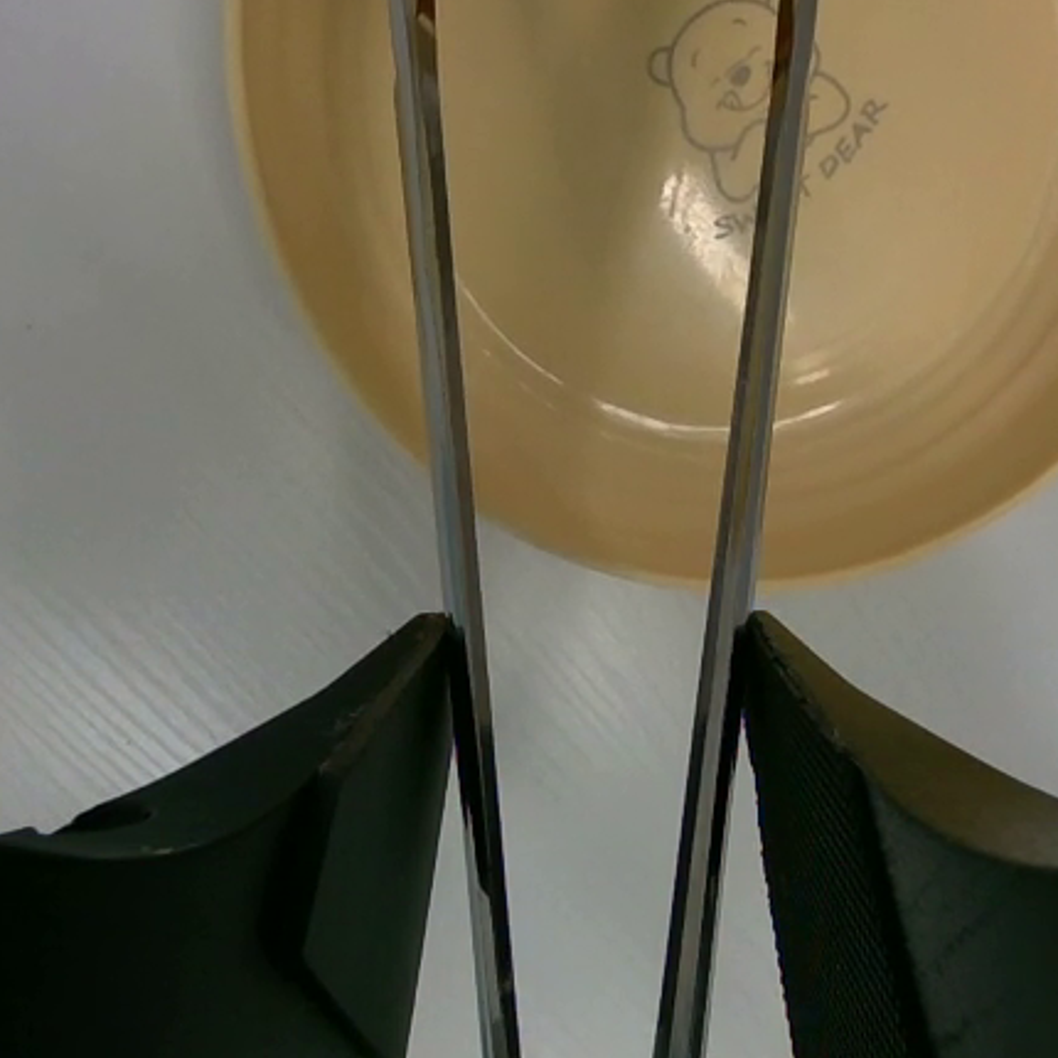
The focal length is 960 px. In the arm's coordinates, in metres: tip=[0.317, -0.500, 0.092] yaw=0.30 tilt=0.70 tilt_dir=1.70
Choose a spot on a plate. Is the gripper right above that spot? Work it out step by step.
Plate: at (1034, 104)
Spot straight below the gripper: (560, 564)
Error right in the picture: about 0.106 m
Error up in the picture: about 0.095 m
Picture right, in the arm's axes = (cos(yaw), sin(yaw)) = (cos(0.30), sin(0.30)) = (0.955, 0.296)
Picture up, in the arm's axes = (-sin(yaw), cos(yaw)) = (-0.296, 0.955)
Move = error right * picture right + error up * picture up = 0.106 * (0.955, 0.296) + 0.095 * (-0.296, 0.955) = (0.073, 0.122) m
New position = tip + move = (0.317, -0.500) + (0.073, 0.122) = (0.390, -0.378) m
Length of the move = sqrt(0.073^2 + 0.122^2) = 0.142 m
Lined up (within 0.02 m)? 0.142 >= 0.02, so no
